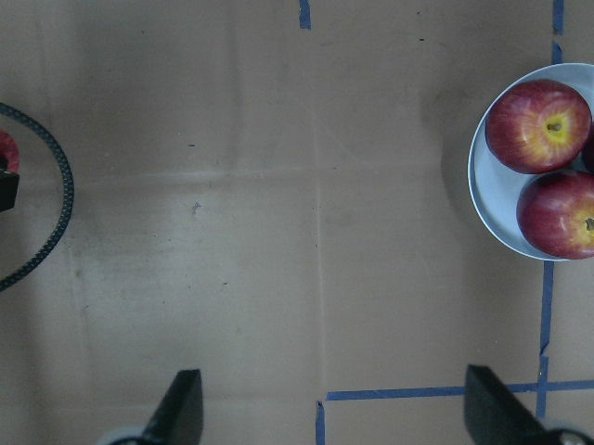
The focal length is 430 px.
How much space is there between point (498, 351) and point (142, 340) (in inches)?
14.69

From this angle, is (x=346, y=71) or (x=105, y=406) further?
(x=105, y=406)

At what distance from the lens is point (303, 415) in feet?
1.517

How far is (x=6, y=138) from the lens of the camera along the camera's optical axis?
0.355 meters

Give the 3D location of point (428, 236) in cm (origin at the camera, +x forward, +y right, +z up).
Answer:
(43.2, 13.1, -1.3)

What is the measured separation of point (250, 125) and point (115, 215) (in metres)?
0.161

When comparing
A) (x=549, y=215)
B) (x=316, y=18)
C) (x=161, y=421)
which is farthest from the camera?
(x=316, y=18)

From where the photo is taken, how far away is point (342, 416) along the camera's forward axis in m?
0.462

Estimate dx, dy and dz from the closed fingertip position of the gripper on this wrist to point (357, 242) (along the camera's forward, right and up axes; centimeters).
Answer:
(27.3, 4.8, 3.9)

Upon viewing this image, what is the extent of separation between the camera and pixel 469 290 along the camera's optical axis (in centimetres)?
44.1

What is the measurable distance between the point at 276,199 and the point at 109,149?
16.9 centimetres

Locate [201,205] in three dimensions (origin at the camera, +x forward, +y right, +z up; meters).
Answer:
(0.427, -0.095, 0.019)

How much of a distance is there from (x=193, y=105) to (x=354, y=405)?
0.351 meters

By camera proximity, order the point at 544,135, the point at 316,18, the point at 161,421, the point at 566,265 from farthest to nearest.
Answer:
1. the point at 566,265
2. the point at 316,18
3. the point at 544,135
4. the point at 161,421

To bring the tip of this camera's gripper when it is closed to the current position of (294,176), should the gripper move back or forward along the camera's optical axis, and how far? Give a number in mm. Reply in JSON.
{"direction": "forward", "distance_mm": 262}

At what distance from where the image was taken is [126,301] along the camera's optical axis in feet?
1.450

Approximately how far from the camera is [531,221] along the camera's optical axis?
1.263 ft

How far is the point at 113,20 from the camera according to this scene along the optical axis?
1.312 ft

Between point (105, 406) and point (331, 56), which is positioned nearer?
point (331, 56)

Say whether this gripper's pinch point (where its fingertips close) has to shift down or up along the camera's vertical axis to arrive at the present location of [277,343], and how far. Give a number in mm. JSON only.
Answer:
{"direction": "down", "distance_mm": 67}

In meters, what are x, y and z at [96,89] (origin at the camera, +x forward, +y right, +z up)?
(0.410, -0.192, 0.128)

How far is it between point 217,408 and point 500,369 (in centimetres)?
30.4

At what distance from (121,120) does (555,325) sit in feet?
1.593

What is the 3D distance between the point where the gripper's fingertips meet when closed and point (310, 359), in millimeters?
304

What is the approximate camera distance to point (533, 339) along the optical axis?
17.69 inches

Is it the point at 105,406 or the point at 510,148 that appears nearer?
the point at 510,148

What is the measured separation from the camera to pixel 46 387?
45.5 cm
